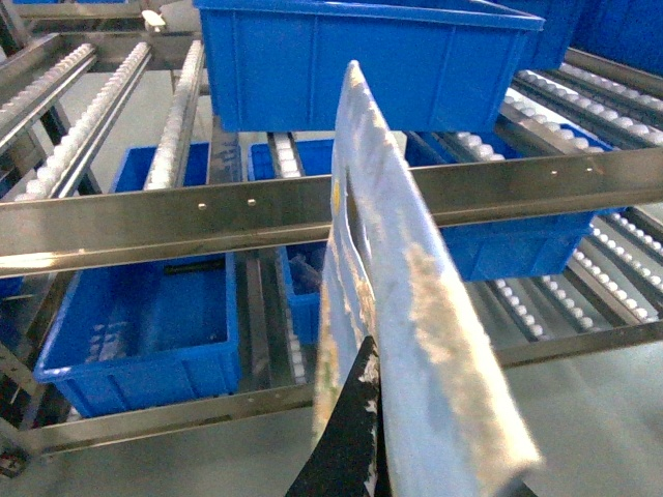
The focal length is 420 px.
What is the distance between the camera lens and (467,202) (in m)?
0.563

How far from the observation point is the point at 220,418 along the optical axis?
0.859 metres

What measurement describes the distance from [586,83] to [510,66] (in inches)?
18.12

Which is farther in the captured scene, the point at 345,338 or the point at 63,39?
the point at 63,39

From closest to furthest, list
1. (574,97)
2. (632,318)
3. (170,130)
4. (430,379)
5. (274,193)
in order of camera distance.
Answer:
1. (430,379)
2. (274,193)
3. (170,130)
4. (574,97)
5. (632,318)

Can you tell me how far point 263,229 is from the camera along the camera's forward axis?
0.511 metres

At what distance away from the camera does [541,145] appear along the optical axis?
1.999 feet

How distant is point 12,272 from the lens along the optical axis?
1.502ft

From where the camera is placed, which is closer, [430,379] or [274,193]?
[430,379]

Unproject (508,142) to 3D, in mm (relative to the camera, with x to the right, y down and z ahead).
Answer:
(273, -191, 675)

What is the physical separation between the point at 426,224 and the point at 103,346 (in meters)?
1.045

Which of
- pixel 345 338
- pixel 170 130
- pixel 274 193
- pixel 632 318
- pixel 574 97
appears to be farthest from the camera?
pixel 632 318

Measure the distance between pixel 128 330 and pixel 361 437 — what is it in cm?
110.2

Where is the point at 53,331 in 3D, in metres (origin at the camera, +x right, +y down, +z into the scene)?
(-0.566, 0.144, 0.811)

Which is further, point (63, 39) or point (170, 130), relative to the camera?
point (63, 39)

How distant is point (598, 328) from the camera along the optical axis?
118.6 cm

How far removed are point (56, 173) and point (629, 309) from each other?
133.3cm

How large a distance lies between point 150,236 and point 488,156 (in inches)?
19.17

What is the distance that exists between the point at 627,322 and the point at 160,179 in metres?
1.195

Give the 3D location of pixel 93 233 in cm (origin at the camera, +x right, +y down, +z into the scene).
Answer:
(-28.0, -2.9, 46.7)

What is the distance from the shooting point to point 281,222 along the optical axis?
20.20 inches

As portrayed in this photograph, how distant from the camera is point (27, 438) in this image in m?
0.812

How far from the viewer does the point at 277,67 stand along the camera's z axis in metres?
0.525
